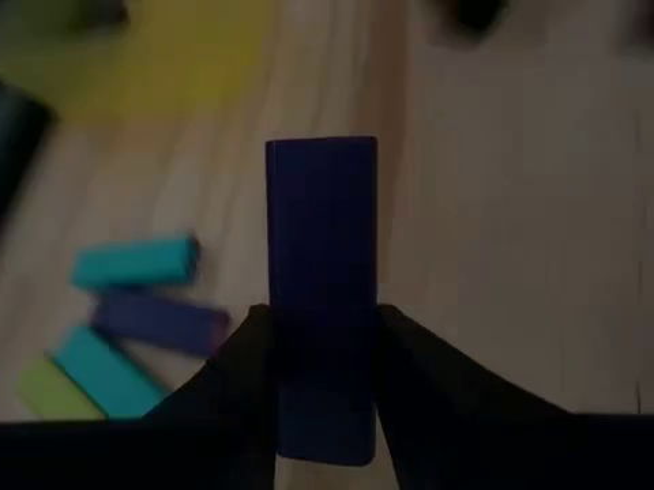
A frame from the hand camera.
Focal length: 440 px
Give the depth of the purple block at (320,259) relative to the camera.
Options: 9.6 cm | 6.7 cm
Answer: 9.6 cm
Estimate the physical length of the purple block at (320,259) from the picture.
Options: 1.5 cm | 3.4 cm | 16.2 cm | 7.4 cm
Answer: 7.4 cm
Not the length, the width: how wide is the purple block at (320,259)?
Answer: 2.3 cm
